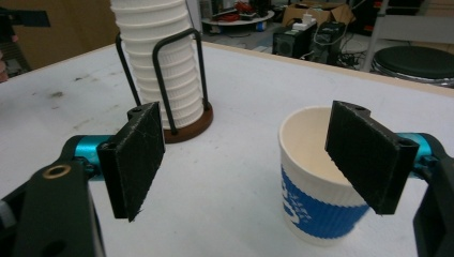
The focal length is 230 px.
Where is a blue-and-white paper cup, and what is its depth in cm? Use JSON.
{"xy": [326, 207], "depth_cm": 14.5}
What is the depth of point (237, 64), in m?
0.48
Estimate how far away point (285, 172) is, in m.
0.16
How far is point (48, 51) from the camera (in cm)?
163.8
